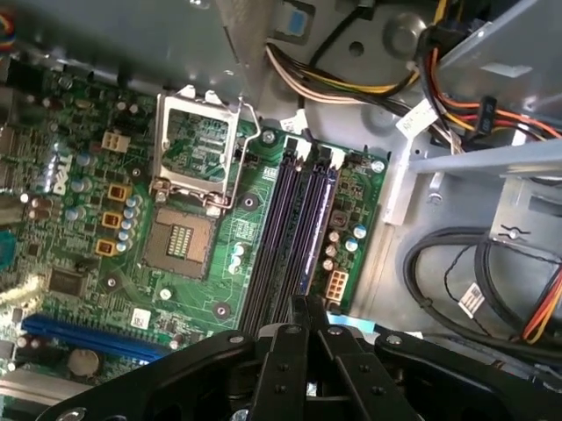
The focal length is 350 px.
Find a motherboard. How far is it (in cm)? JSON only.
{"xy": [164, 225], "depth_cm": 22.2}
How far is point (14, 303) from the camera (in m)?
0.229
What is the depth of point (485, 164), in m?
0.137
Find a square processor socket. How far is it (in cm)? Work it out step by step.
Position in the image: (180, 239)
Endpoints: (149, 235), (209, 250)
Size in pixels = sqrt((209 - 149)^2 + (250 - 235)^2) = 62 px
True size: about 4.0 cm
Depth = focal length * true size / size in pixels = 350 * 4.0 / 62 = 22.6 cm
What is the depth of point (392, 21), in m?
0.222
